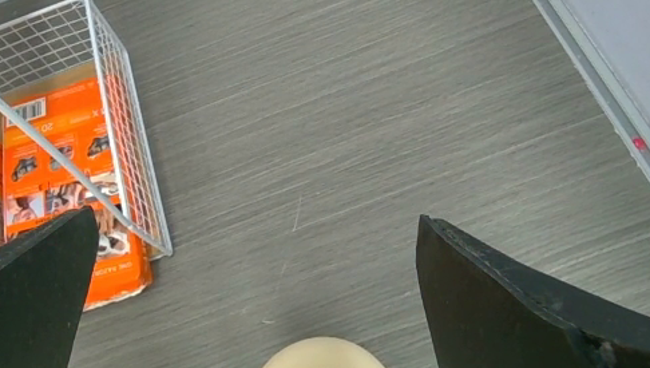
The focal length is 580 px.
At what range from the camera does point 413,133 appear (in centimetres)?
44.9

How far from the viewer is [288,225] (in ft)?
1.415

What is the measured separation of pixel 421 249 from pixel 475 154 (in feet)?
0.990

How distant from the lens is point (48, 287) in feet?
0.376

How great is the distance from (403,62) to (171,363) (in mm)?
290

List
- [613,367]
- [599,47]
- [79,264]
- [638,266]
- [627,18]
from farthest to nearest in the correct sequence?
[599,47] → [627,18] → [638,266] → [79,264] → [613,367]

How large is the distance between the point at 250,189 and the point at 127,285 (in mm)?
116

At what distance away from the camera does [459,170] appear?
435 millimetres

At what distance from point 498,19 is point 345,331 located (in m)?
0.275

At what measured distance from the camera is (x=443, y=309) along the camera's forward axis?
0.132 m

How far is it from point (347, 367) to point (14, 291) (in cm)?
20.6

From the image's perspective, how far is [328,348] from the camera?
0.946 ft

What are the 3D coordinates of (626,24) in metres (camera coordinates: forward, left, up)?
(0.437, -0.216, 0.116)

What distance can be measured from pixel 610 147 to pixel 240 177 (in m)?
0.270

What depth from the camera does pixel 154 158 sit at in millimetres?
460

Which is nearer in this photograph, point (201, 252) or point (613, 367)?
point (613, 367)

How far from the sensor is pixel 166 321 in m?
0.413

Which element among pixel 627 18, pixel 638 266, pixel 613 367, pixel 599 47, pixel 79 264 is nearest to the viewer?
pixel 613 367

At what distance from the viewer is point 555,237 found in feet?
1.354

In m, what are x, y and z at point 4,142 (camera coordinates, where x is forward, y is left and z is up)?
(0.435, 0.256, 0.033)

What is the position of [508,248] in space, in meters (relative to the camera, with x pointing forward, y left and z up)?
(0.413, -0.124, -0.044)

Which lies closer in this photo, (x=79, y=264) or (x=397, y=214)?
(x=79, y=264)

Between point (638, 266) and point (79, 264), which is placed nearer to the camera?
point (79, 264)
